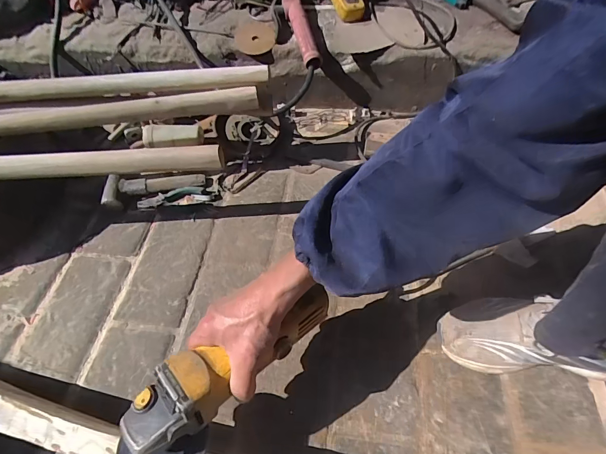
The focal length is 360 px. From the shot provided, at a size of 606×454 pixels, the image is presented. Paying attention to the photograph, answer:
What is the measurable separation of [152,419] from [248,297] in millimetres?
150

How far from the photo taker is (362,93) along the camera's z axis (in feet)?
2.78

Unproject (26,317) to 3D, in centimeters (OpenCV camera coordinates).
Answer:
(-46.6, 15.3, 60.5)

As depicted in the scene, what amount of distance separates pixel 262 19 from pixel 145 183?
0.49 m

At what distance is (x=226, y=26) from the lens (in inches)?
33.61

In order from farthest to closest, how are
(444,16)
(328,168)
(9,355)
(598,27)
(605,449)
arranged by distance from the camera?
(444,16), (328,168), (9,355), (605,449), (598,27)

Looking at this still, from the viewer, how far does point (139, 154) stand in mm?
545

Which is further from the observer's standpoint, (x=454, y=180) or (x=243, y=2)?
(x=243, y=2)

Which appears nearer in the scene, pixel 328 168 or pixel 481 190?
pixel 481 190

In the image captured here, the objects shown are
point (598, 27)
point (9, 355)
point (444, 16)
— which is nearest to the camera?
point (598, 27)

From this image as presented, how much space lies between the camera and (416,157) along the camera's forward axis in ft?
1.03

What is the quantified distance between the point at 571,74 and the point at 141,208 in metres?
0.71

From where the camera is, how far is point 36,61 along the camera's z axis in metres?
0.89

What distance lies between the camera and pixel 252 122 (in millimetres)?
830

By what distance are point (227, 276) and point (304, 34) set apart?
20.96 inches

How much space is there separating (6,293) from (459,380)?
2.513 feet

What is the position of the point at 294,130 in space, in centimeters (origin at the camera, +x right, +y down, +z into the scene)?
(-2.0, -23.0, 85.1)

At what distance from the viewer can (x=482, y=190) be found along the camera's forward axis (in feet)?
1.01

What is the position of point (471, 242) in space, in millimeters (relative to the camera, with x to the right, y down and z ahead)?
(153, 14, 326)

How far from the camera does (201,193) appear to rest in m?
0.74

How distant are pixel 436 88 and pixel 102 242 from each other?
2.597ft

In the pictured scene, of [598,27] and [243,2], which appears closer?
[598,27]

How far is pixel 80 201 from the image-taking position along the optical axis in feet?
2.49
